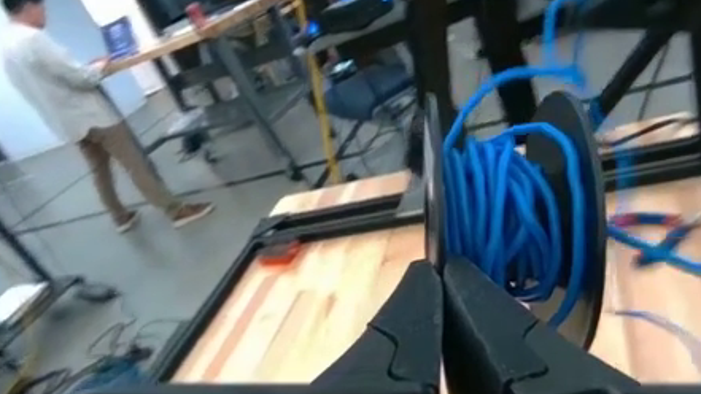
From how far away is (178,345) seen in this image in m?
0.78

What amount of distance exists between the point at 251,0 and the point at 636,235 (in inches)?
117.35

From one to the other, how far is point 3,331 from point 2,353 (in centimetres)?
13.2

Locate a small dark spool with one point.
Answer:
(523, 208)

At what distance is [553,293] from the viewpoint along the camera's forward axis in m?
0.12

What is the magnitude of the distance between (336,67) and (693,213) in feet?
2.70

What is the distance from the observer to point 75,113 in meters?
2.99

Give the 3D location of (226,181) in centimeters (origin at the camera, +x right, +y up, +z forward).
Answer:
(-86.0, 10.5, 368.9)

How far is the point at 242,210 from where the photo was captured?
3.14m

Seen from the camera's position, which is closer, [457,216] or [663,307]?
[457,216]

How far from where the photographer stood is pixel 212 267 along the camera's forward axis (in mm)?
2676

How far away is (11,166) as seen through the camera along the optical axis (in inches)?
208.84

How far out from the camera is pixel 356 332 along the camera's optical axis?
659mm

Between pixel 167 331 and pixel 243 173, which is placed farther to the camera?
pixel 243 173

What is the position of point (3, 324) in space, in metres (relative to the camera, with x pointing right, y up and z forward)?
(-1.739, -0.646, 2.711)

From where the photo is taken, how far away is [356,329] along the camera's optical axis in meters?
0.67

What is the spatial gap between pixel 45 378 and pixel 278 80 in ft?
7.35

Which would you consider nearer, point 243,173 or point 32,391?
point 32,391
